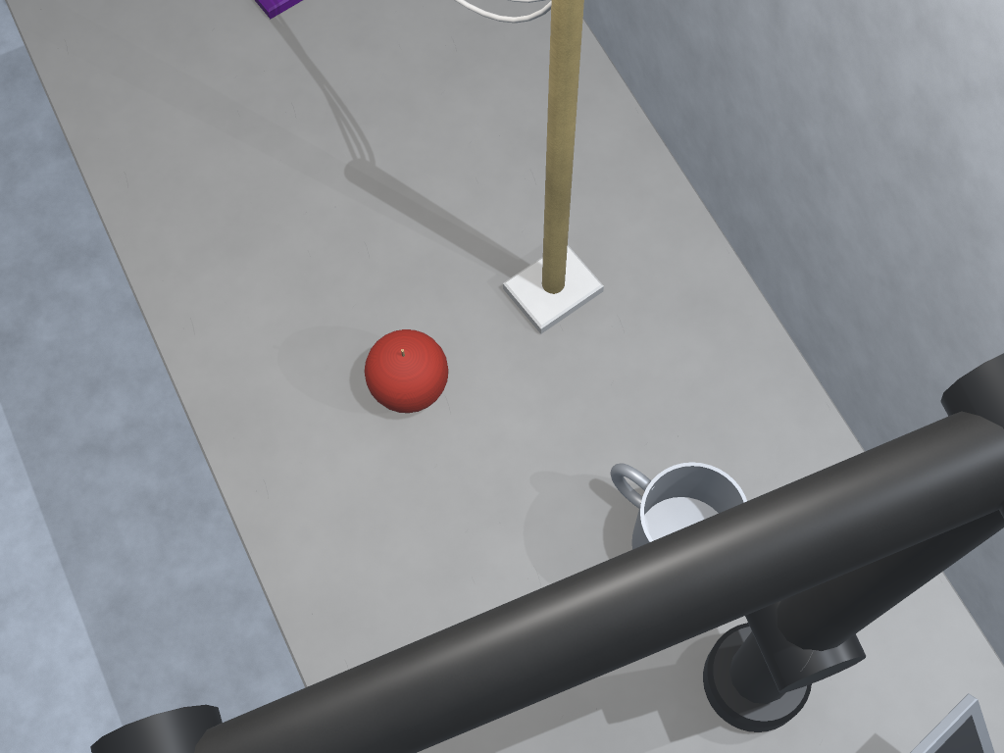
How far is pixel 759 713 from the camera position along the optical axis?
40.42 inches

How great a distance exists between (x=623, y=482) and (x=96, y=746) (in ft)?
1.864

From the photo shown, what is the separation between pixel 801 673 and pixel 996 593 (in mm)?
699

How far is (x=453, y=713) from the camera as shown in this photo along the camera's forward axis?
1.971 feet

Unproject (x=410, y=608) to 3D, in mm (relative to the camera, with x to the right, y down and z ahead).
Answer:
(-76, 192, 1098)

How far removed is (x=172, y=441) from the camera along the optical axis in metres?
1.921

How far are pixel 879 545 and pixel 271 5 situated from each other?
945 mm

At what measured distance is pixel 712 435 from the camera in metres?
1.155

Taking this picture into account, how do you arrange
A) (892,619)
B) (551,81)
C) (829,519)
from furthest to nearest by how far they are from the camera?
1. (892,619)
2. (551,81)
3. (829,519)

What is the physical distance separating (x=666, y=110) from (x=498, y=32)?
1.549 feet

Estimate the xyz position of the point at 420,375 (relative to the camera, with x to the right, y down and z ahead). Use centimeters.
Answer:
(-6.9, -0.1, 111.4)

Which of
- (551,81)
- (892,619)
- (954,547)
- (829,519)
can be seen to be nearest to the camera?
(829,519)

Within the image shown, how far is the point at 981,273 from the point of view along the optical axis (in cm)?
120.5

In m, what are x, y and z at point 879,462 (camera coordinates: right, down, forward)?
(0.170, 0.039, 0.597)

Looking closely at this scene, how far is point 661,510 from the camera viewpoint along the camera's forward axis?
3.689ft

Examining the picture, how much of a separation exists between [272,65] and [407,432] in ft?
1.364

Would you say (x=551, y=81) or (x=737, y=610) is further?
(x=551, y=81)

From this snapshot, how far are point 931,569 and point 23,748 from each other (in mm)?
1410

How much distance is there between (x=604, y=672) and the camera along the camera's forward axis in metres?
0.608

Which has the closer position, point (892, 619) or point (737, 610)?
point (737, 610)

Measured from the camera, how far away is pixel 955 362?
132.0 centimetres

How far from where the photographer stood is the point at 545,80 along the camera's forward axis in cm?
130.3

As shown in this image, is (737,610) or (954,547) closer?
(737,610)
